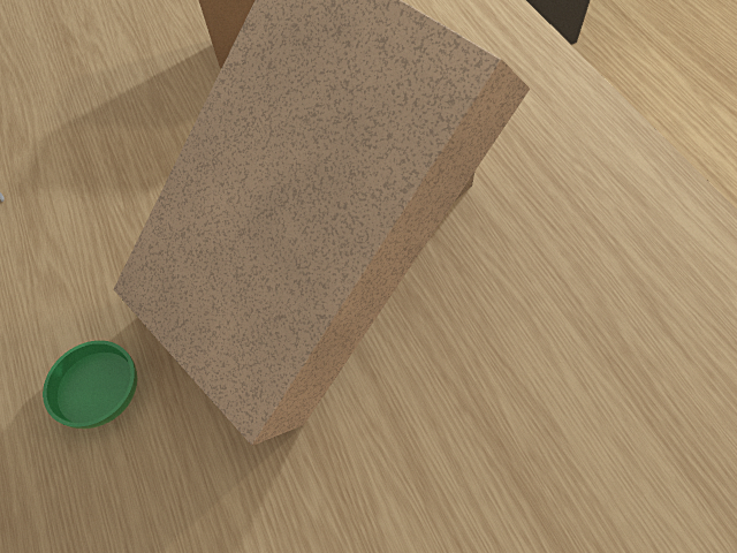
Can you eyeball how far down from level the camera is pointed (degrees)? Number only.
60
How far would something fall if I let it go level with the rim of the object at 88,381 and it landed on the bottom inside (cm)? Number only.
0.9
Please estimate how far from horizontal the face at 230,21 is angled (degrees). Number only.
90
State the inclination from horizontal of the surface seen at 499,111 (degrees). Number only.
90
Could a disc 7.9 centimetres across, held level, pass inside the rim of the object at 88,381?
No.
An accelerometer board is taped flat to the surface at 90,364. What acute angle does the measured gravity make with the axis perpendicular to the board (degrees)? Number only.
0
